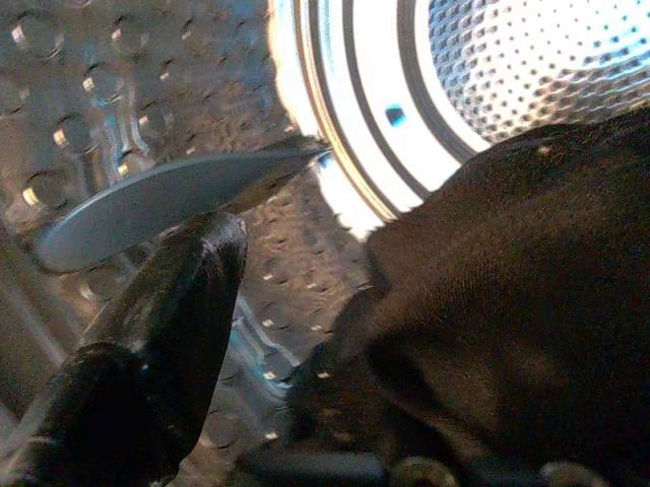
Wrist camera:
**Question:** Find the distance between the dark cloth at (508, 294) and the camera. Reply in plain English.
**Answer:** Roughly 0.071 metres.

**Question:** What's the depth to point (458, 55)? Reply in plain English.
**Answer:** It's 0.434 metres away.

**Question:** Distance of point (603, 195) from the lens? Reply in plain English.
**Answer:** That's 0.062 metres.

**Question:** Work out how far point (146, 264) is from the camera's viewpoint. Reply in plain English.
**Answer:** It's roughly 0.067 metres from the lens.

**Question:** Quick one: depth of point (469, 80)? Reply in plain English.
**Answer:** Its depth is about 0.440 metres.

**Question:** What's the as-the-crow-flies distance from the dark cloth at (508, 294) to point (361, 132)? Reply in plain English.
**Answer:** They're about 0.426 metres apart.

